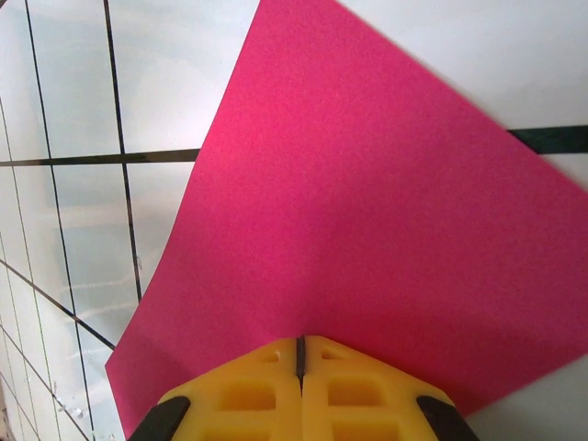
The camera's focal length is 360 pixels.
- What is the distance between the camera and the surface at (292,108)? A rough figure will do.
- Around 3 in.
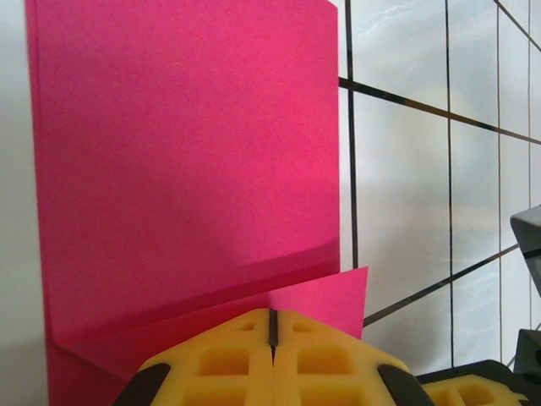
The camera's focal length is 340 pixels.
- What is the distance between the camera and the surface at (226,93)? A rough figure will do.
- Around 4 in.
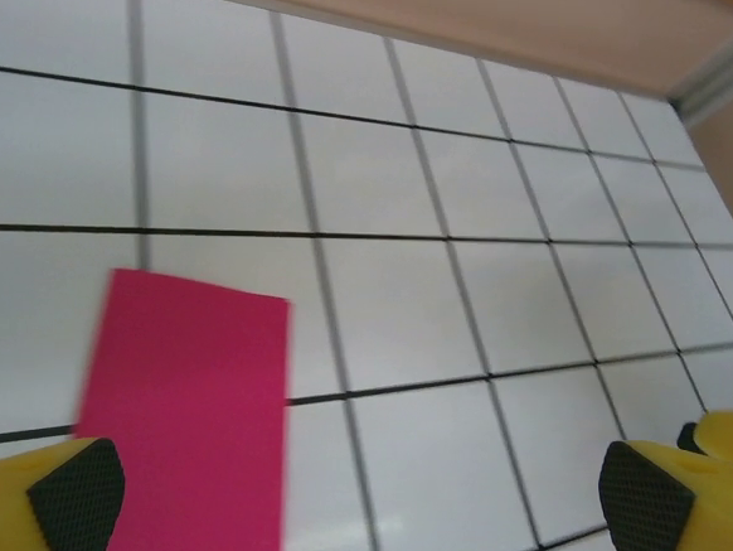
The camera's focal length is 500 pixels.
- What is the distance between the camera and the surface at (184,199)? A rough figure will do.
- Around 11 in.
